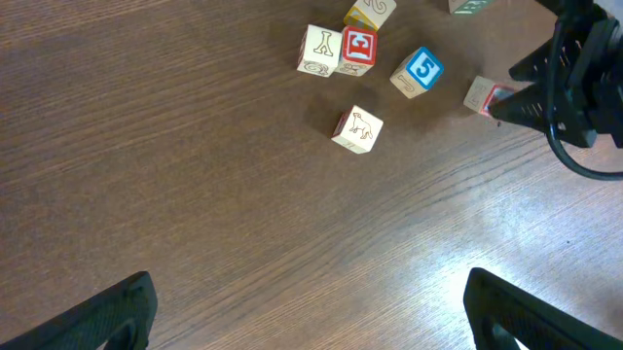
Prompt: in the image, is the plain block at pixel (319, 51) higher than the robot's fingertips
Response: Yes

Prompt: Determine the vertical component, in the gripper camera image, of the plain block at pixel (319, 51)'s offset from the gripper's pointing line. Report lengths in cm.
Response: up: 5.0

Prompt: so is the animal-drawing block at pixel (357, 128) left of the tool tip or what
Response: No

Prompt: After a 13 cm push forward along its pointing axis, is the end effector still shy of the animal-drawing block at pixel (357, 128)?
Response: Yes

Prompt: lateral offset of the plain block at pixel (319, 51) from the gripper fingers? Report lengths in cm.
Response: right: 0.7

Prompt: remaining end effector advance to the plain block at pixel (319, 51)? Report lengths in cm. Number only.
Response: 21.0

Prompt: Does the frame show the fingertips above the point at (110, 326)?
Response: Yes

